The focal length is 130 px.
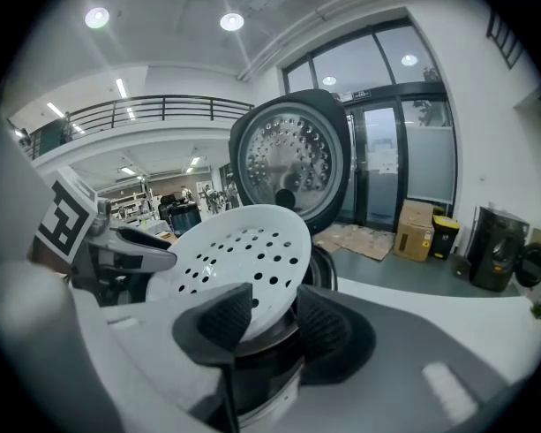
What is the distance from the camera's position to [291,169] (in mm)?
243

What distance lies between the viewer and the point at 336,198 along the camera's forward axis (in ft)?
0.66

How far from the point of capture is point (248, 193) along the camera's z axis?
12.59 inches

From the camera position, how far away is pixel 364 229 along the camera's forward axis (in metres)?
2.26

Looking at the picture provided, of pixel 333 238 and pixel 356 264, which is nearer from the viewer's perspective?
pixel 356 264

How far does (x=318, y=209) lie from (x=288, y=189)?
0.240 feet

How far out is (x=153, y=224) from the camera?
154.7 cm

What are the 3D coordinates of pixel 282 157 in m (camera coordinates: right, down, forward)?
(0.023, -0.113, 0.244)

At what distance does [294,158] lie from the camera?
23.2 cm

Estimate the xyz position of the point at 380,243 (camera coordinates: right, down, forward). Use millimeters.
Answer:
(1751, 421, 1716)

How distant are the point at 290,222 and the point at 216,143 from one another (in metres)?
4.14

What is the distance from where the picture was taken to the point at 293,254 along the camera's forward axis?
0.445 feet

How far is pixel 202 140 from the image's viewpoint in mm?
2899

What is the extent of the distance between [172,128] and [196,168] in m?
3.99

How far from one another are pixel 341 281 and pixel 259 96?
4771mm

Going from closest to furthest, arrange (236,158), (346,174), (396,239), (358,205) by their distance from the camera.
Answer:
1. (346,174)
2. (236,158)
3. (396,239)
4. (358,205)

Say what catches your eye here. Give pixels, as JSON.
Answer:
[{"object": "tray", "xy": [243, 254]}]

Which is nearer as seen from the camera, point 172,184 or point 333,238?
point 333,238
